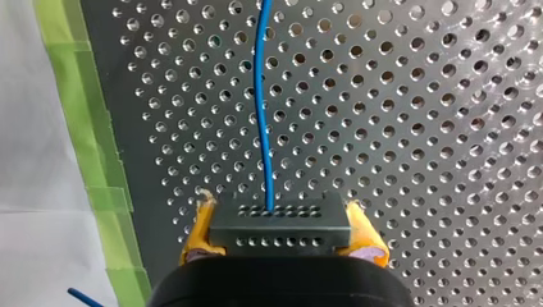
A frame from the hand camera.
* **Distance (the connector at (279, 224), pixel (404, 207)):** 0.229 m
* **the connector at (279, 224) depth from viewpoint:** 0.107 m
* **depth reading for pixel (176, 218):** 0.355 m
